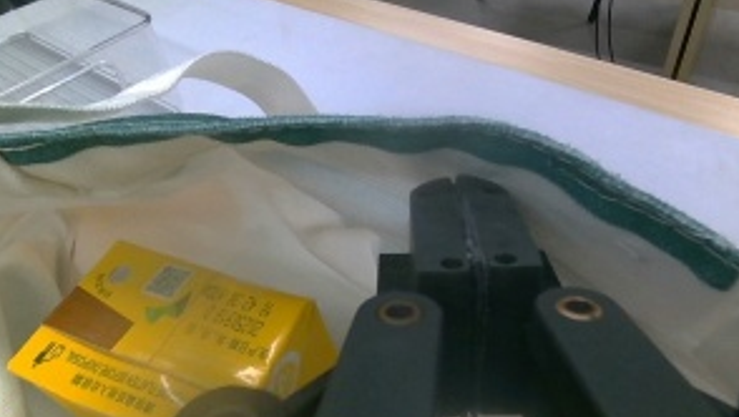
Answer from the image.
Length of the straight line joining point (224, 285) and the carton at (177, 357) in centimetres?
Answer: 2 cm
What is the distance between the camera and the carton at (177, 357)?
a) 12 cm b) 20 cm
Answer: a) 12 cm
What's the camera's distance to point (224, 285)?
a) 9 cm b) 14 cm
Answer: b) 14 cm
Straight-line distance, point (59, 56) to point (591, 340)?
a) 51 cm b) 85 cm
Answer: a) 51 cm
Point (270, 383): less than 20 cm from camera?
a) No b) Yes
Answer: b) Yes
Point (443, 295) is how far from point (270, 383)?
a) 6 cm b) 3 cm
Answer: a) 6 cm
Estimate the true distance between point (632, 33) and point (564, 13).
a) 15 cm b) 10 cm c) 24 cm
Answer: c) 24 cm
